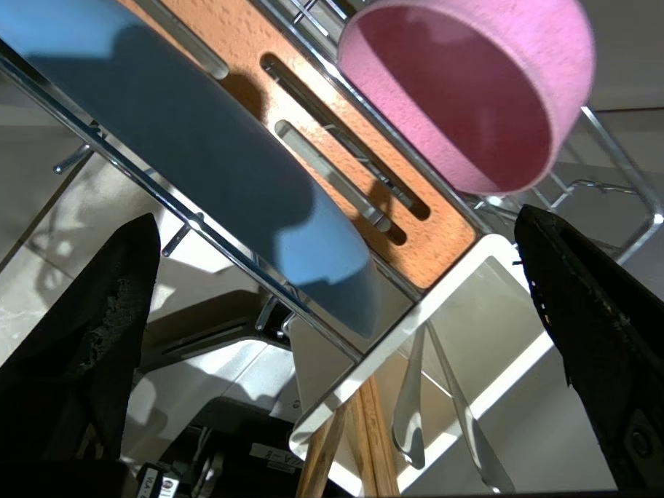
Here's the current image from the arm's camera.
the surface at (410,163) camera distance (millimeters) ... 225
point-to-point distance the slotted wooden strip near (350,151)–the surface at (443,274) (millimeters) ... 79
the surface at (443,274) z distance from camera (millimeters) ... 245
camera proximity the surface at (428,214) vs the surface at (216,34) ... surface at (216,34)
the surface at (330,138) ↔ the surface at (302,60) distance (millimeters) ... 36
the surface at (330,138) observed depth (millimeters) ... 220
the surface at (428,214) / the surface at (234,39) distance (millimeters) ... 120
